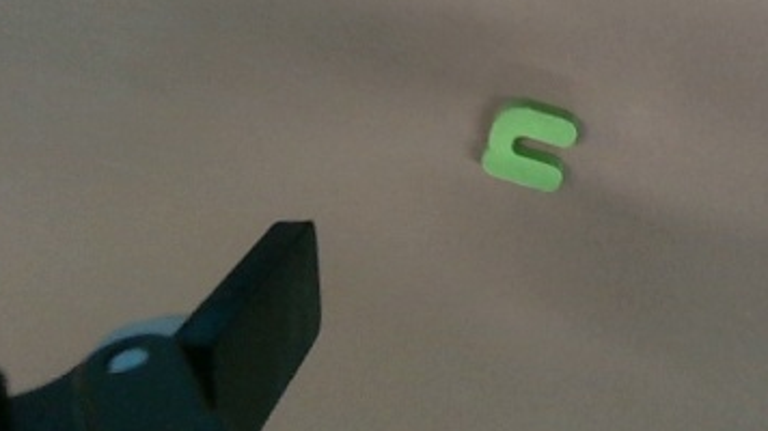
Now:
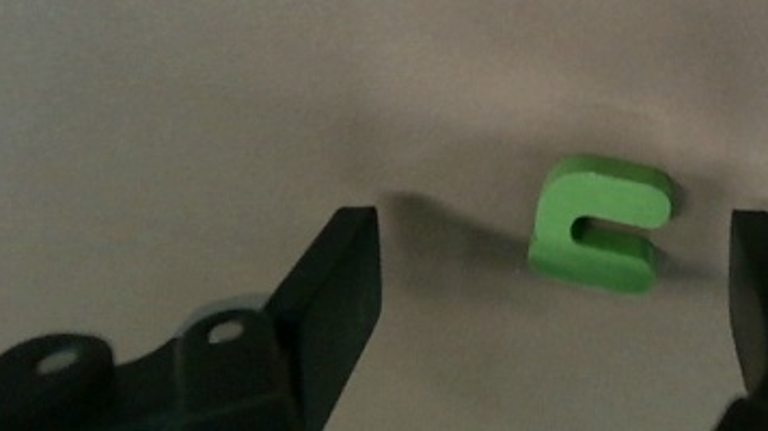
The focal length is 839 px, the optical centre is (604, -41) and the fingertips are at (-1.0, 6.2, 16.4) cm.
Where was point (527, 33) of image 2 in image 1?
[494, 17]
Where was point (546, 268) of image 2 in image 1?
[492, 166]
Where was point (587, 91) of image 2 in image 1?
[530, 59]
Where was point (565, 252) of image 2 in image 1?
[506, 158]
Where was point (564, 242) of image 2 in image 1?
[506, 151]
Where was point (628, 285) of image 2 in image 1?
[544, 183]
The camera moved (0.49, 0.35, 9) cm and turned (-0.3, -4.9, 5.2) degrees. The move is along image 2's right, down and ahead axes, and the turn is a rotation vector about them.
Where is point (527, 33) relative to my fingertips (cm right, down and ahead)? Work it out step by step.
In image 1: (494, 17)
Lens distortion: small
Without the rotation = (494, 17) rotated by (0.3, 4.9, -5.2) degrees = (572, 19)
Parallax in x = 572 - 527 = 45 px
Pixels from centre = 572 - 604 = -32 px
Depth = (focal length * move right - pixels from centre * move ahead) / parallax = (839 * 0.49 - (-32) * 9) / 45 = (411.11 - (-288)) / 45 = 699.11 / 45 = 15.5 cm
Right of the camera = (x - centre x) * depth / focal length = (527 - 604) * 15.5 / 839 = -1.4 cm
Down from the camera = (y - centre y) * depth / focal length = (33 - (-41)) * 15.5 / 839 = 1.4 cm
From the fingertips = (right, down, depth) - fingertips = (-1.4, 1.4, 15.5) - (-1.0, 6.2, 16.4) = (-0.4, -4.8, -0.9) cm
Would closing now pinch that exact spot? no
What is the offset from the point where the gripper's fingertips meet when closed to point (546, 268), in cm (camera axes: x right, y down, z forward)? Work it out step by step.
In image 1: (492, 166)
Lens distortion: small
Without the rotation = (492, 166) rotated by (0.3, 4.9, -5.2) degrees = (583, 166)
Parallax in y = 166 - 268 = -102 px
Pixels from centre = 166 - (-41) = 207 px
Depth = (focal length * move down - pixels from centre * move ahead) / parallax = (839 * 0.35 - 207 * 9) / (-102) = (293.65 - 1863) / (-102) = -1569.35 / (-102) = 15.4 cm
Right of the camera = (x - centre x) * depth / focal length = (546 - 604) * 15.4 / 839 = -1.1 cm
Down from the camera = (y - centre y) * depth / focal length = (268 - (-41)) * 15.4 / 839 = 5.7 cm
From the fingertips = (right, down, depth) - fingertips = (-1.1, 5.7, 15.4) - (-1.0, 6.2, 16.4) = (-0.1, -0.5, -1.0) cm
Would closing now pinch that exact spot? yes
